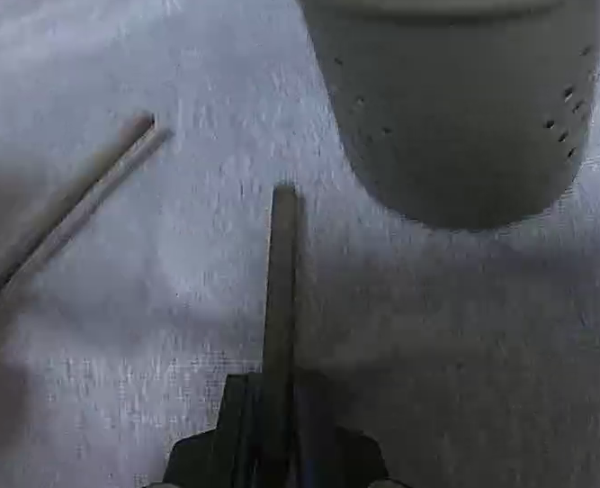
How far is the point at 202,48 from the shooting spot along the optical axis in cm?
21.7

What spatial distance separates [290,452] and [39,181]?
0.147 m

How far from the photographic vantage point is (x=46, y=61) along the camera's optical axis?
0.839 feet

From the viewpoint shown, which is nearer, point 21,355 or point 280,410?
point 280,410

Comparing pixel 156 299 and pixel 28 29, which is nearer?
pixel 156 299

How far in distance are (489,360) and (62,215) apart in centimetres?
14.6

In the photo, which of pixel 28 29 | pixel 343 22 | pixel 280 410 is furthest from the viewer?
pixel 28 29

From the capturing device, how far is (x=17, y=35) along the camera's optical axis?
292mm

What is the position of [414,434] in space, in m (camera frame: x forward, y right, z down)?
(0.113, 0.025, 0.041)

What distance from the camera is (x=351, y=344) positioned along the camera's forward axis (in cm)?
12.9

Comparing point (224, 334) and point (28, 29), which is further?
point (28, 29)

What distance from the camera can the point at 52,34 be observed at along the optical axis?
10.77 inches

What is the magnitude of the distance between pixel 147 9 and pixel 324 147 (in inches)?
5.87

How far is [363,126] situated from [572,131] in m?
0.050

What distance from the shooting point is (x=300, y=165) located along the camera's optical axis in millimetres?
165

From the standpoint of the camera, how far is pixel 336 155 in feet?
0.538

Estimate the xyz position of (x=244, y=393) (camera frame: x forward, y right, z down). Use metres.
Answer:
(0.111, -0.011, 0.031)

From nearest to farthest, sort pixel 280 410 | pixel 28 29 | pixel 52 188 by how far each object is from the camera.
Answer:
pixel 280 410 → pixel 52 188 → pixel 28 29

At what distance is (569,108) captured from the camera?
10.9cm

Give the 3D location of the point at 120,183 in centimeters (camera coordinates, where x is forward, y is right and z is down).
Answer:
(18.3, -6.1, -2.1)

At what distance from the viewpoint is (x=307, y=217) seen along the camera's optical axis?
0.503 ft

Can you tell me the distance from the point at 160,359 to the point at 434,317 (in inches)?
2.75
